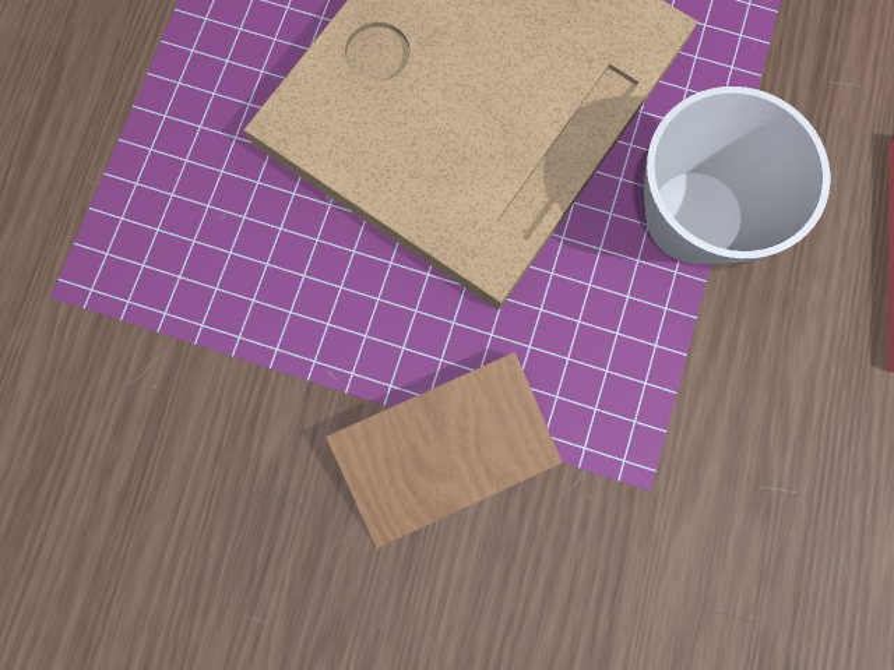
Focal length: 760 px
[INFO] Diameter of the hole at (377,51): 32 mm
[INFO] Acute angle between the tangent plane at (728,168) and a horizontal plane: 74 degrees
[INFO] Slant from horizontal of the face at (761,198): 74 degrees
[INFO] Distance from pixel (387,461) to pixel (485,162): 146 mm
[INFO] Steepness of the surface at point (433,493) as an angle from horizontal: 15 degrees
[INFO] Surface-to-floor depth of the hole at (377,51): 4 mm
